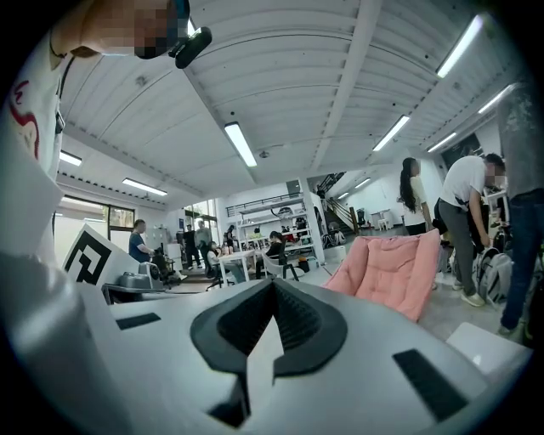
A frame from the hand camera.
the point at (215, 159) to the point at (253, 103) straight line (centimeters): 156
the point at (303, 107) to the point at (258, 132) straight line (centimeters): 94
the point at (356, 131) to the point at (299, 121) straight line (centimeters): 147
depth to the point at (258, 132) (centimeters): 223
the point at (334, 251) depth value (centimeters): 331
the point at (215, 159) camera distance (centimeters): 267
